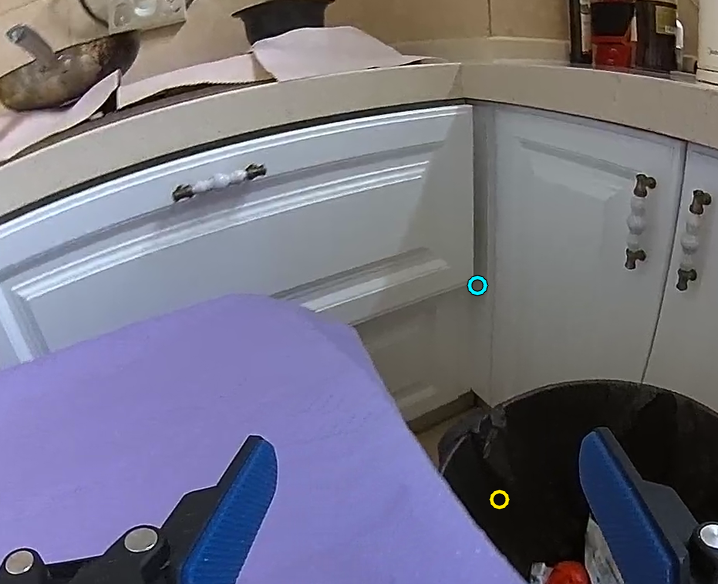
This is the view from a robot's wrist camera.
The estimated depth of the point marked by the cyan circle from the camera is eight hundred fifty-eight millimetres.
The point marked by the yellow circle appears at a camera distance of three hundred fifty-two millimetres.
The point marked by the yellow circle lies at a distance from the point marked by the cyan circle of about five hundred forty-nine millimetres.
